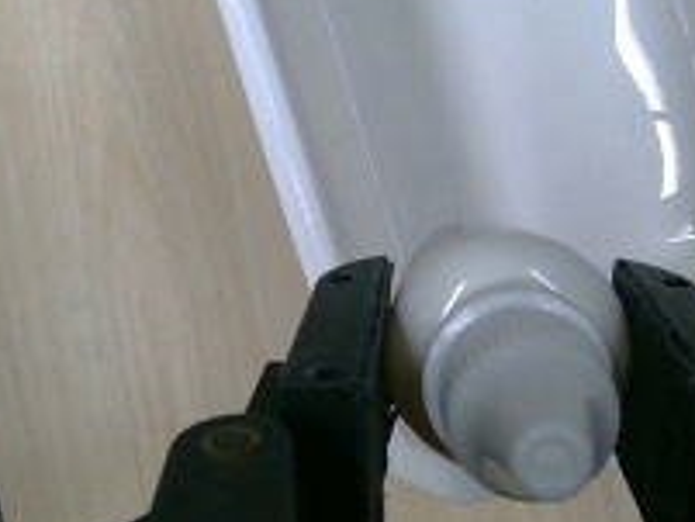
The 3D distance between the surface at (655, 454) and the surface at (278, 240) comes to 0.206m.
The camera is separated from the surface at (278, 240) by 0.278m.
The z-distance from the camera to the surface at (430, 12) is 0.263m.
The range from the camera to the surface at (613, 46) is 0.261m.
